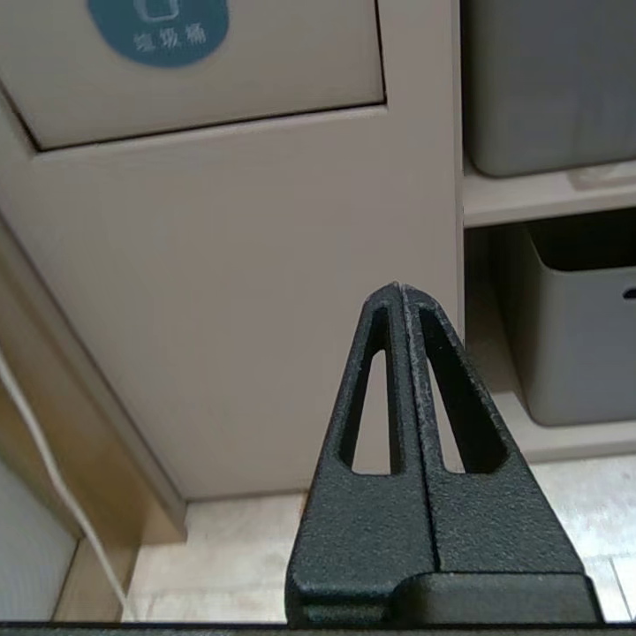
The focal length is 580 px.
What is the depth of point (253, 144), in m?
0.47
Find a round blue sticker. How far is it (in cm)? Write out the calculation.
Pixel: (163, 34)
Endpoints: (101, 34), (225, 34)
Size in pixels = 225 − 101 = 124 px
Actual size ≈ 9.0 cm
Distance = focal length × actual size ÷ size in pixels = 580 × 9.0 ÷ 124 = 42.1 cm
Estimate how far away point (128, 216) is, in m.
0.52
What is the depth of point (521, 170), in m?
0.57
